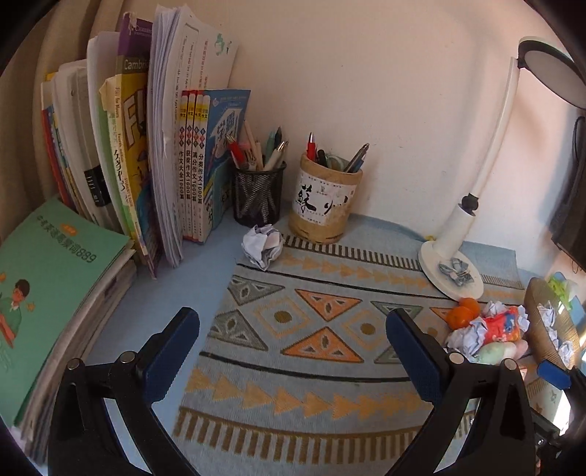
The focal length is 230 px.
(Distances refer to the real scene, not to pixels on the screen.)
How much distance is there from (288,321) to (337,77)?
36.0 centimetres

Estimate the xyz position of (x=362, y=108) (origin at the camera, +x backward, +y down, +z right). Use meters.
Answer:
(-0.305, -0.222, 0.117)

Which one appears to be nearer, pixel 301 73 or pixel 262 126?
pixel 301 73

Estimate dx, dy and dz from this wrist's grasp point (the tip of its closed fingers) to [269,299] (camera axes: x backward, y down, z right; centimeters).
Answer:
(-12.7, 3.0, -2.5)

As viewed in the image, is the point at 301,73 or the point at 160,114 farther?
the point at 301,73

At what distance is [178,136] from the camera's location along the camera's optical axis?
0.212 metres

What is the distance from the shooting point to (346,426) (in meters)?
0.150

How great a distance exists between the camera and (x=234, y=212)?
1.228ft

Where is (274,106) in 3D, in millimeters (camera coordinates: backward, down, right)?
(-320, -226, -26)

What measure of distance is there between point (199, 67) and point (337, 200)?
0.853ft

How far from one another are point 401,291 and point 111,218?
0.413m

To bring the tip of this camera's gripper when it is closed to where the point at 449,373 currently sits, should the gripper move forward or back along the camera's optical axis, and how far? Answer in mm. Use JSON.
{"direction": "back", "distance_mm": 76}

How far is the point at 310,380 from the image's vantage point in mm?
186

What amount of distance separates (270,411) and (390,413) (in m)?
0.118

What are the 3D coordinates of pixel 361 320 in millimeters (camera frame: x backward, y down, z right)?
(-252, 91, 85)

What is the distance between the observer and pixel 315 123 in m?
0.332

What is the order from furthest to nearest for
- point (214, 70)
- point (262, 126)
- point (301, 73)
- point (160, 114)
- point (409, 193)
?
point (409, 193) → point (262, 126) → point (301, 73) → point (214, 70) → point (160, 114)

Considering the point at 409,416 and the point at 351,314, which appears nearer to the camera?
the point at 409,416

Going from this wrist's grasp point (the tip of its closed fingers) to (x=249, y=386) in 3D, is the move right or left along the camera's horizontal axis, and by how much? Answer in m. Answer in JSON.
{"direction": "left", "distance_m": 0.037}

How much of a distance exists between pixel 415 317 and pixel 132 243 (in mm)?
372

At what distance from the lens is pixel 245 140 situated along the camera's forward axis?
30.7 cm

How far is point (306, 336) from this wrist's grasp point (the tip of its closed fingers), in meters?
0.116

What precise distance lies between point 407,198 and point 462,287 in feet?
0.649

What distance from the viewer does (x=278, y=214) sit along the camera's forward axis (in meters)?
0.389

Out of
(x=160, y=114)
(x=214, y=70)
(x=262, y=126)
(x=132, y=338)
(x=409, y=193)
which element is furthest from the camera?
(x=409, y=193)

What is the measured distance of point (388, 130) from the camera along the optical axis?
320 mm

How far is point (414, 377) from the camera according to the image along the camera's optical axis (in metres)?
0.070
